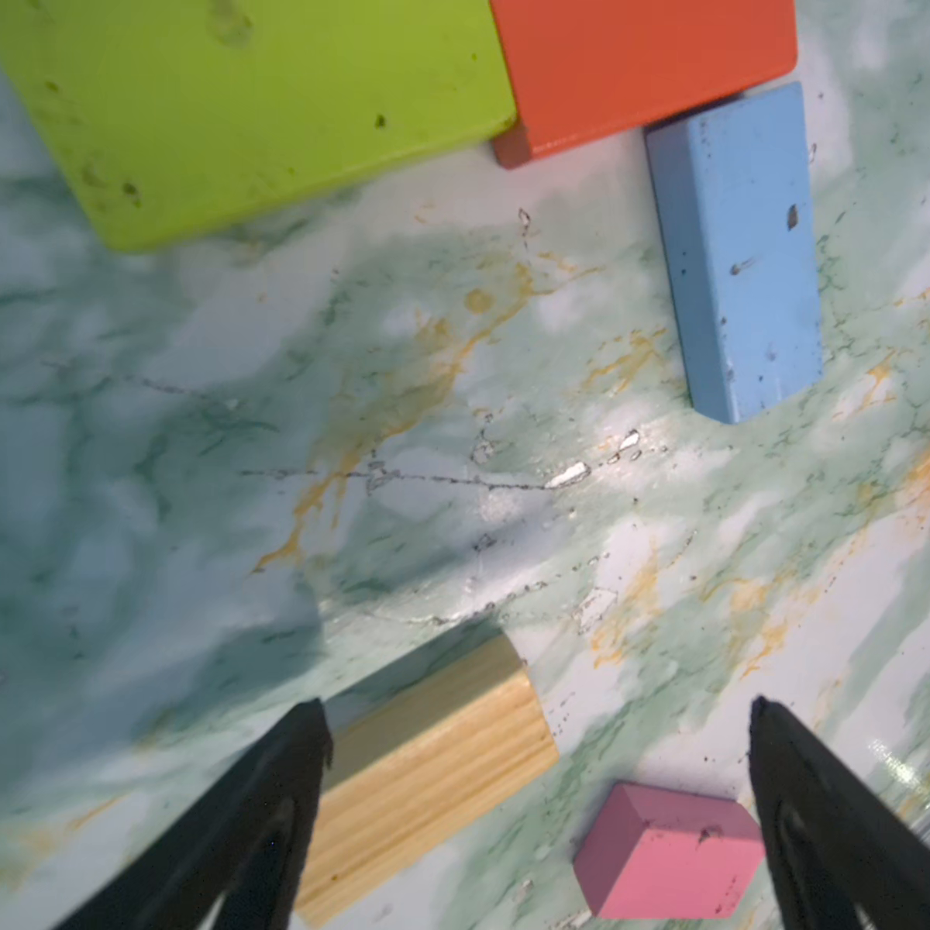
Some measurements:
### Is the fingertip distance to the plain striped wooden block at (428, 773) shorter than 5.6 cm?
Yep.

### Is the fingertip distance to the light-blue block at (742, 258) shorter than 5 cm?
Nope.

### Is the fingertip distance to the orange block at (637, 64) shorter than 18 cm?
Yep.

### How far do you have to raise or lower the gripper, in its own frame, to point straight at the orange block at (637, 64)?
10.1 cm up.

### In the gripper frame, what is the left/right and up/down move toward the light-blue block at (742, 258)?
4.4 cm to the right and 7.0 cm up.

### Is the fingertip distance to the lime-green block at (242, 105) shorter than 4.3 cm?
Nope.

